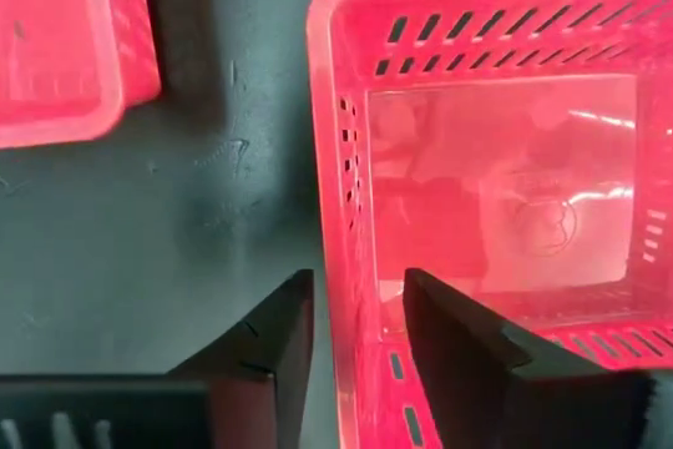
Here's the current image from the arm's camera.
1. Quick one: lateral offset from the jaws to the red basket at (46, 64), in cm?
I'd say 10.1 cm to the left.
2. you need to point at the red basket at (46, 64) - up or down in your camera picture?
The answer is up.
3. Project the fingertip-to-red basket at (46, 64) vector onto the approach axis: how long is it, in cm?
About 4.0 cm.
